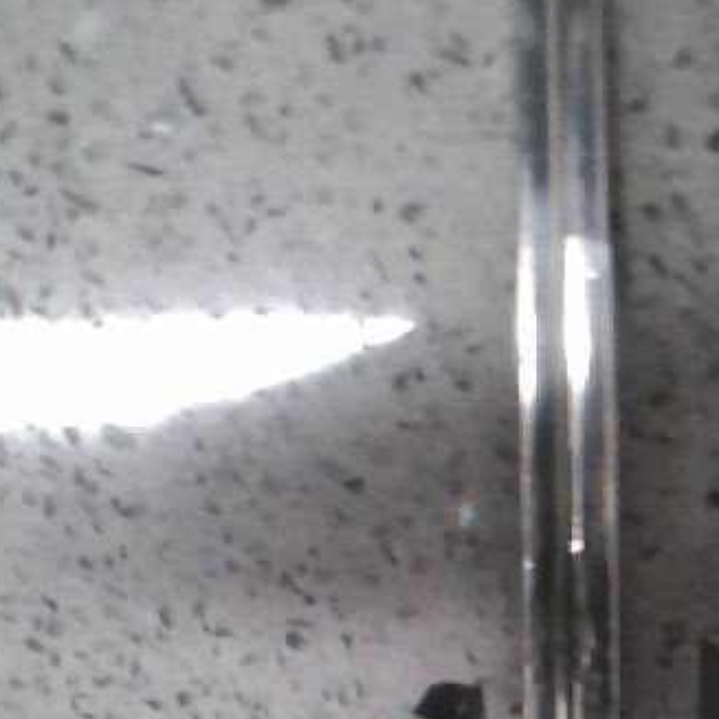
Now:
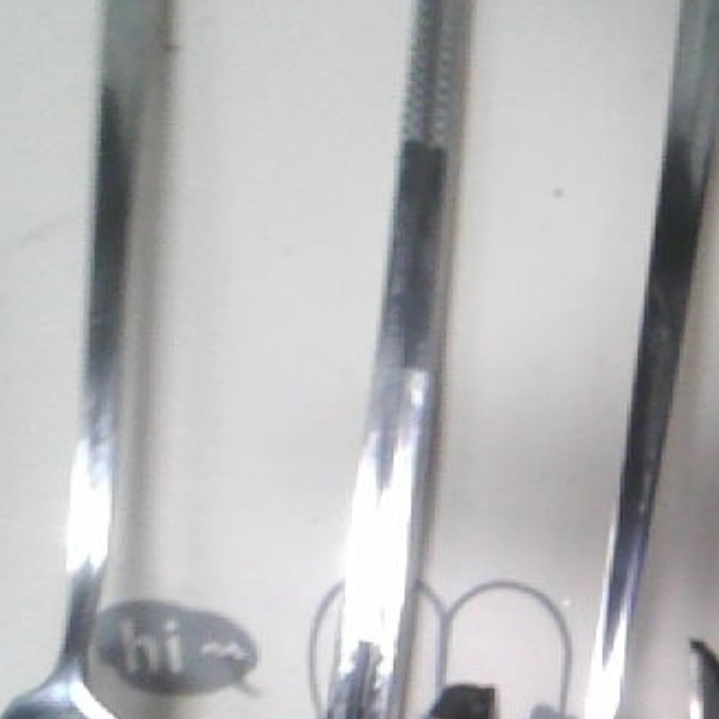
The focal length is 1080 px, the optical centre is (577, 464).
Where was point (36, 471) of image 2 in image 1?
out of view
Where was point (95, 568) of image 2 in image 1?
out of view
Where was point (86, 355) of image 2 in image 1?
out of view
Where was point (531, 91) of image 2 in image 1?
out of view
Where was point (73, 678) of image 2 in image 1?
out of view
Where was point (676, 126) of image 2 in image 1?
out of view
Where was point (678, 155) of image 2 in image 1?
out of view
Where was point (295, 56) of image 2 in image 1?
out of view
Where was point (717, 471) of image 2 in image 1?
out of view
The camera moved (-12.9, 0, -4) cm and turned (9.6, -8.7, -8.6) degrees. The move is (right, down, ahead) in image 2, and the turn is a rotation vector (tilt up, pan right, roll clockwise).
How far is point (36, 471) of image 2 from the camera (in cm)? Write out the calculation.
Match in image 1: out of view, so can't triangulate
Depth by eye ≈ 19.8 cm
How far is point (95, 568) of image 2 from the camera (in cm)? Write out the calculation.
Match in image 1: out of view, so can't triangulate
Depth by eye ≈ 19.8 cm
